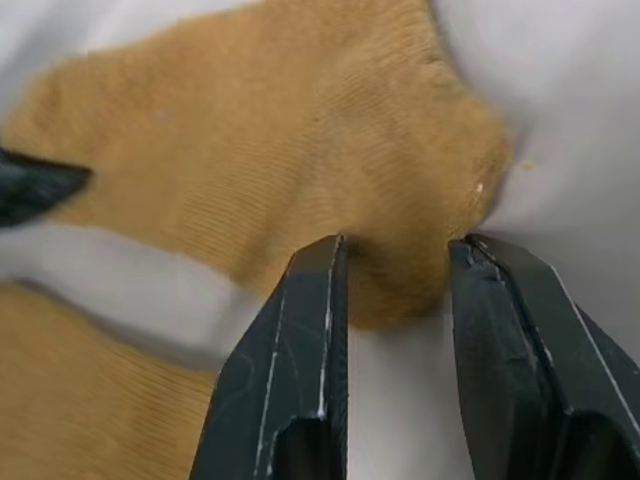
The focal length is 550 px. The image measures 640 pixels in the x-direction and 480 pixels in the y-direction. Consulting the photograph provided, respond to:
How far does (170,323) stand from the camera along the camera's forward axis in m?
0.126

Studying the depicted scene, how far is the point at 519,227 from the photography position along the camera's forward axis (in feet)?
0.314

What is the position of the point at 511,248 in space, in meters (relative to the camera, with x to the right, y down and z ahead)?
(0.029, 0.001, 0.081)

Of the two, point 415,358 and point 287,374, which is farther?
point 415,358

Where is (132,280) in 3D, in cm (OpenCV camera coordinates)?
(-4.5, 1.0, 13.7)

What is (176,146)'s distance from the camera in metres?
0.134

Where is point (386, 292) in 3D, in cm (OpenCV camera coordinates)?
(1.2, 0.9, 9.6)

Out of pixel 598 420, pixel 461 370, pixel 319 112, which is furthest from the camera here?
pixel 319 112

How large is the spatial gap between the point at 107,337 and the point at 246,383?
7.9cm

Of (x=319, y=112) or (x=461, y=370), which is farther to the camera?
(x=319, y=112)

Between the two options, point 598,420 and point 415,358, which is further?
point 415,358

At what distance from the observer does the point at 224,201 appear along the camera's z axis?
0.119 m

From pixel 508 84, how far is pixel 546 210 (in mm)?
28

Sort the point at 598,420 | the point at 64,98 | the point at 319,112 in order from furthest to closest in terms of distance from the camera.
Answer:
the point at 64,98 → the point at 319,112 → the point at 598,420

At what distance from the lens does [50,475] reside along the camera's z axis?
0.123m

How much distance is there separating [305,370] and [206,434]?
13mm

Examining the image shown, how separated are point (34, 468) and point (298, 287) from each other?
90 mm

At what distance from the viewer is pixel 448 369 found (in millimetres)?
94

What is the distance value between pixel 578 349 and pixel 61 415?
0.367ft

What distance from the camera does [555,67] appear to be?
4.05 inches

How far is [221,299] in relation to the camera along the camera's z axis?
12.0 cm

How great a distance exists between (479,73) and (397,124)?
2.5 cm

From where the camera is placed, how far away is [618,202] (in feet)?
0.295
